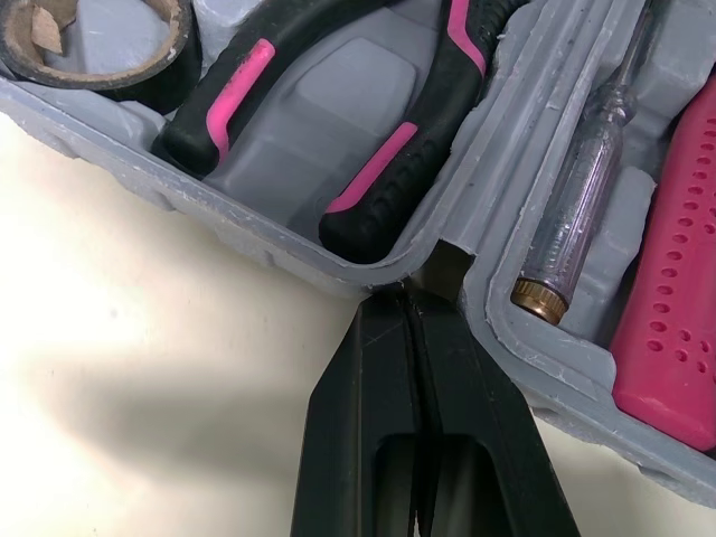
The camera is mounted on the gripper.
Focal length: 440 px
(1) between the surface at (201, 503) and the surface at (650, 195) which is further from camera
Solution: the surface at (650, 195)
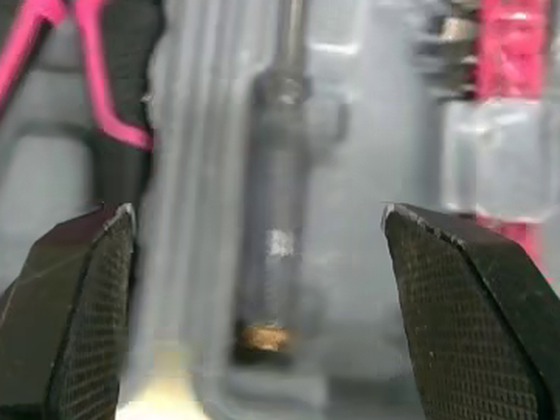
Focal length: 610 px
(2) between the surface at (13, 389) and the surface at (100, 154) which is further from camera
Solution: the surface at (100, 154)
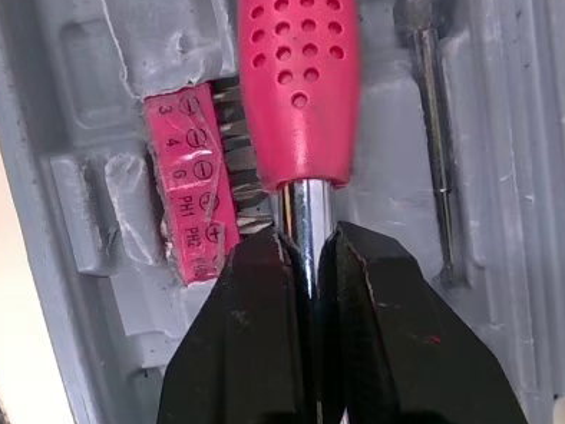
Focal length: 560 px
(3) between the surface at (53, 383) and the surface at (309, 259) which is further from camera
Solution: the surface at (53, 383)
